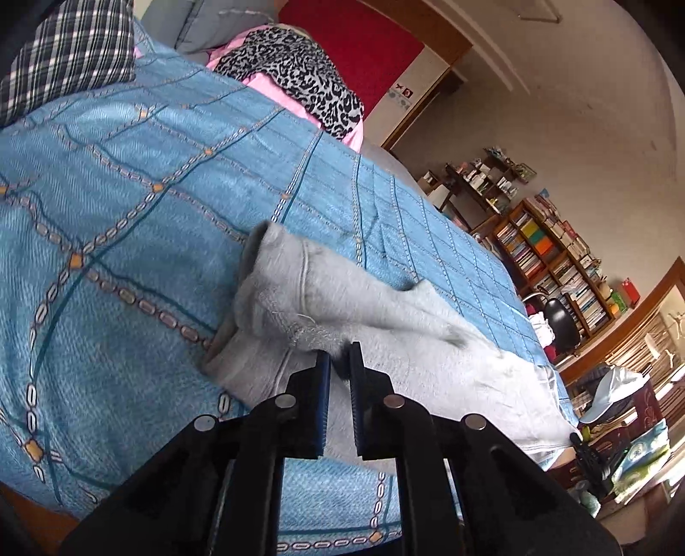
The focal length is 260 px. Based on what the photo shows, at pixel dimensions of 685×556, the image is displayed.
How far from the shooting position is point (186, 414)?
0.117 metres

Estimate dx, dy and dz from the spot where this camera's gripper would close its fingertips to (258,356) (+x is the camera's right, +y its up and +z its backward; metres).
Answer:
(-0.048, -0.010, -0.019)

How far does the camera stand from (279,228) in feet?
0.738

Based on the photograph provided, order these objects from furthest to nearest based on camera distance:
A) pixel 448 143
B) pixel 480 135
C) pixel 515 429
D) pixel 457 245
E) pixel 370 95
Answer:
pixel 448 143
pixel 480 135
pixel 370 95
pixel 457 245
pixel 515 429

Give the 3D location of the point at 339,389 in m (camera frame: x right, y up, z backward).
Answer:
(0.000, -0.070, -0.161)

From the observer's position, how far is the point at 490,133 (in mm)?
3120

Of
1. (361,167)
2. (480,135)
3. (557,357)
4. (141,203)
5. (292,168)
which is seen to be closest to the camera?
(141,203)

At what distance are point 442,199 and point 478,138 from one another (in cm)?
126.8

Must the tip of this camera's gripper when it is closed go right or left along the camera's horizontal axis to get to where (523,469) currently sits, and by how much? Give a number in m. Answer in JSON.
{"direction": "right", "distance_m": 0.048}

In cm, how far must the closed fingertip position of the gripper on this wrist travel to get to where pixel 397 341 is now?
12.4

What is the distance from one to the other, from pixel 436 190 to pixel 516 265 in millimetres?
1740

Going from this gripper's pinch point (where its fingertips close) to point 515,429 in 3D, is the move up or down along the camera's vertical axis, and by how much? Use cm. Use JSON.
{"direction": "down", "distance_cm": 19.8}

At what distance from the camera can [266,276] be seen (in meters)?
0.189

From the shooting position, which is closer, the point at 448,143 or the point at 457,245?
the point at 457,245

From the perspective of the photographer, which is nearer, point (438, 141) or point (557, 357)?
point (557, 357)

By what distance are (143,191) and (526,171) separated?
3.668 m

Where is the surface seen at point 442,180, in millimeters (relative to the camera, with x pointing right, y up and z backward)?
(1528, 1498, -3505)

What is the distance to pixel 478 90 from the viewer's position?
3507 mm

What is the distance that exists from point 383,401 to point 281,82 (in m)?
1.132

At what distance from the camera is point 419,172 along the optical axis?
166.09 inches

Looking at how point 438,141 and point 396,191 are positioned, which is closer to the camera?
point 396,191

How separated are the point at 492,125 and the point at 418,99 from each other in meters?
1.265

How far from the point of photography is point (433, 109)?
4.493 metres

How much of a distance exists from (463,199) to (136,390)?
4046 mm

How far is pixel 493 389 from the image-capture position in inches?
12.79

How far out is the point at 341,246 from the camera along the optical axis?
37.1cm

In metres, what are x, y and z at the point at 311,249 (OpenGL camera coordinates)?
(-0.026, 0.029, -0.241)
